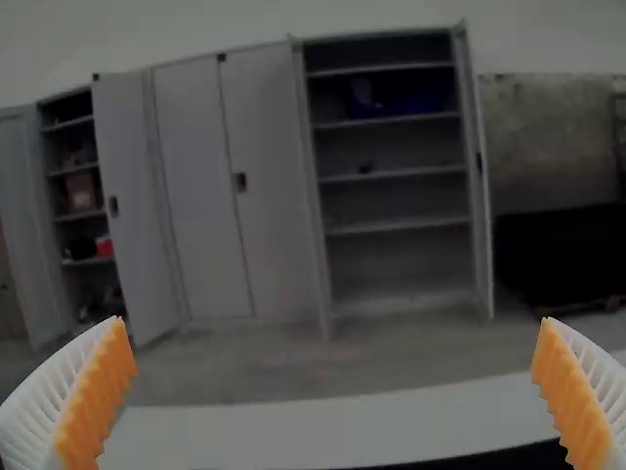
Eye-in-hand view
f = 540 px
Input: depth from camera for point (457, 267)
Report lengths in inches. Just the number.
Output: 149
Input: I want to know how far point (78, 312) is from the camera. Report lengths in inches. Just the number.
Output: 150
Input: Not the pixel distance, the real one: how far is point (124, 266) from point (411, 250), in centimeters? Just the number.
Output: 195
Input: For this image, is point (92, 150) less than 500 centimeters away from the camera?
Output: Yes.
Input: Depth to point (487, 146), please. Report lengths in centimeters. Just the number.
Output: 377
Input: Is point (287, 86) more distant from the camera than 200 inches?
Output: No.
